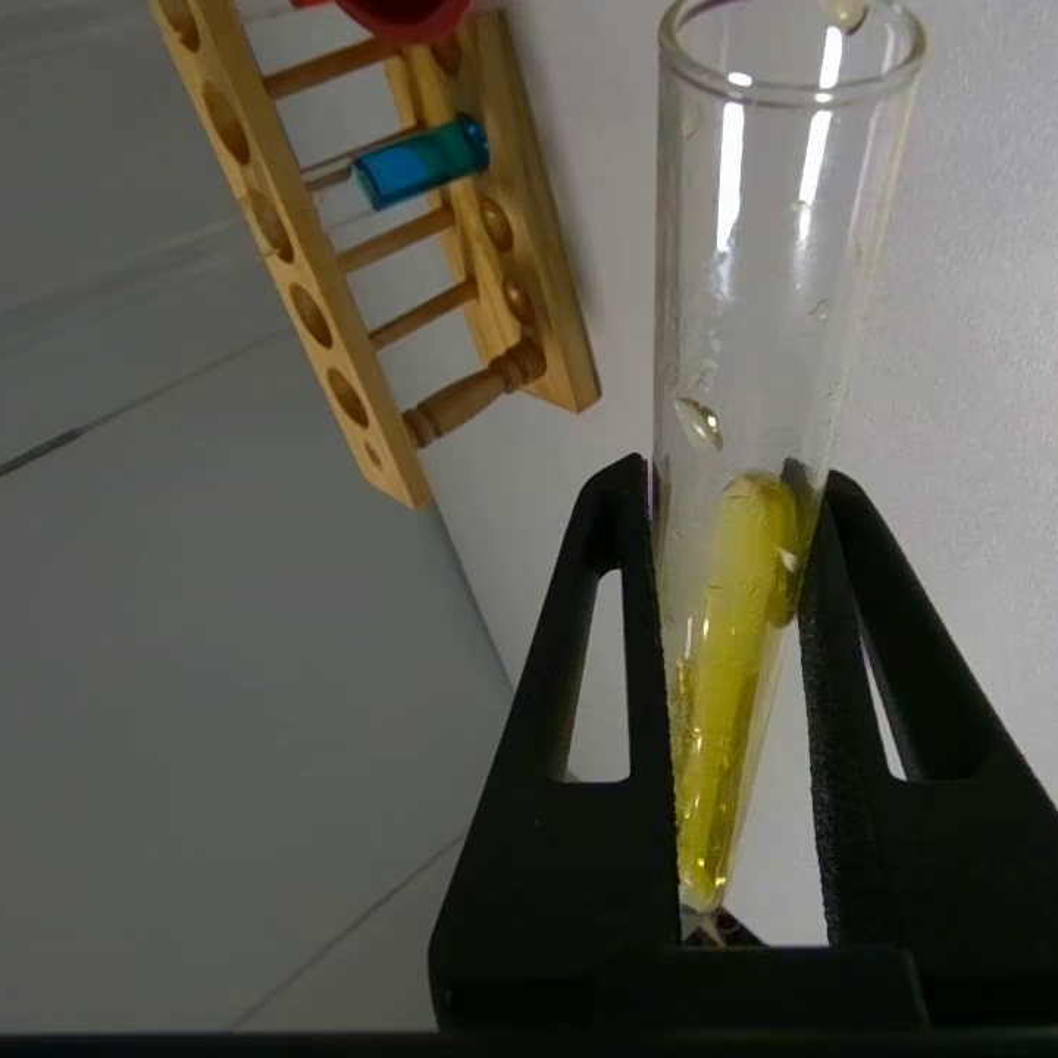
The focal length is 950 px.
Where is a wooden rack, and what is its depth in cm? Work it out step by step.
Location: (453, 78)
Edge pixels: (267, 262), (536, 141)
Apparent size = sqrt((536 - 267)^2 + (262 - 141)^2) = 295 px
True size: about 9.3 cm
Distance from the camera = focal length * true size / apparent size = 950 * 9.3 / 295 = 29.9 cm
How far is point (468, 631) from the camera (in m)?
0.678
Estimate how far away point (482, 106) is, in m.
0.297
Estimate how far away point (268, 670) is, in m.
0.584
